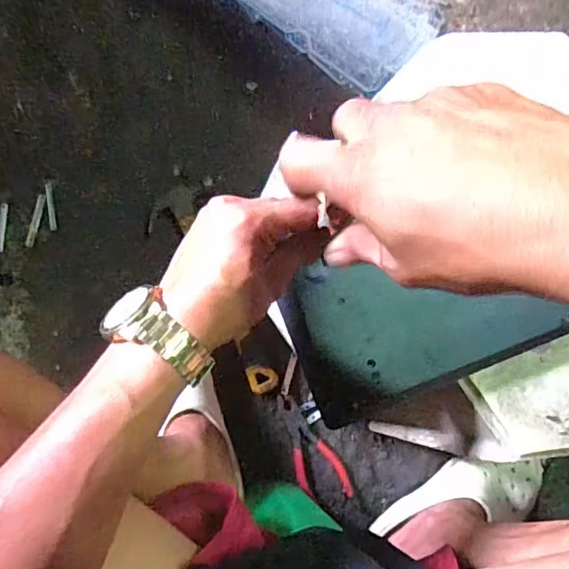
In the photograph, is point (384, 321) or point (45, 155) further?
point (45, 155)

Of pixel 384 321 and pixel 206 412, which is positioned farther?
pixel 206 412

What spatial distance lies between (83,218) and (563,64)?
1.841ft

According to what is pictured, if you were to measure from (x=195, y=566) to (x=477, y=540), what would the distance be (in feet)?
1.012

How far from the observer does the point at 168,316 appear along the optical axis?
319 millimetres

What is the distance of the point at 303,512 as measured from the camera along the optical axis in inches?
22.74

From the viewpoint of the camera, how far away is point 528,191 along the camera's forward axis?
17.1cm

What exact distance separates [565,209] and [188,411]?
1.549ft

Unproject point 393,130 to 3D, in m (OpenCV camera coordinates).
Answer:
(0.043, -0.061, 0.210)

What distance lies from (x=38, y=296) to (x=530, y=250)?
61.1 cm

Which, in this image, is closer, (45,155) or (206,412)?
(206,412)

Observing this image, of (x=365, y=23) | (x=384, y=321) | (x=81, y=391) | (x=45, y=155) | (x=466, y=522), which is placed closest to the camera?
(x=81, y=391)

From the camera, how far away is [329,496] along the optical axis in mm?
664

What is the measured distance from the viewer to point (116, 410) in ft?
0.952

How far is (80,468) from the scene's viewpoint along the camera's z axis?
0.897 ft

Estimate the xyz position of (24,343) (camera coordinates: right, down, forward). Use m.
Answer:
(-0.311, 0.070, 0.633)

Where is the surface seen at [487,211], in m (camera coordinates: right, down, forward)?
(0.068, -0.025, 0.179)

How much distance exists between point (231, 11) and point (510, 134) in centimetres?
64.4

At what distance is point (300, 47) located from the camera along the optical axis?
0.732 m

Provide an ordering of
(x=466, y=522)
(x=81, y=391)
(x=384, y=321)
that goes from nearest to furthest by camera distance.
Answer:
(x=81, y=391) < (x=384, y=321) < (x=466, y=522)

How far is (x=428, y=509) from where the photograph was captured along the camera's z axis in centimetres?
60.8

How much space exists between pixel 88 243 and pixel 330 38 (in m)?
0.432

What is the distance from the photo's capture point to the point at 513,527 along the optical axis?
1.753 feet
